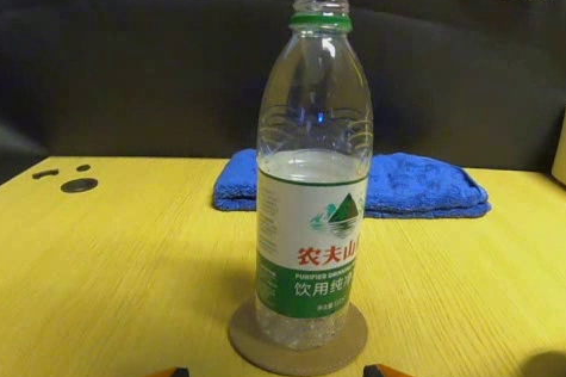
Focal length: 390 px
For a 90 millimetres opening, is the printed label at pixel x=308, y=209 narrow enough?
Yes.
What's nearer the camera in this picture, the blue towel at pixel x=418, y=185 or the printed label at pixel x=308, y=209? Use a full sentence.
Between the blue towel at pixel x=418, y=185 and the printed label at pixel x=308, y=209, the lens is nearest to the printed label.
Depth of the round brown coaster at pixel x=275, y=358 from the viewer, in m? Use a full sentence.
The round brown coaster at pixel x=275, y=358 sits 0.215 metres from the camera.
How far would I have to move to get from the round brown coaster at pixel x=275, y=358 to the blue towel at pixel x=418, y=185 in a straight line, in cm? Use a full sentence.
The distance separating the round brown coaster at pixel x=275, y=358 and the blue towel at pixel x=418, y=185 is roughly 32.8 centimetres.
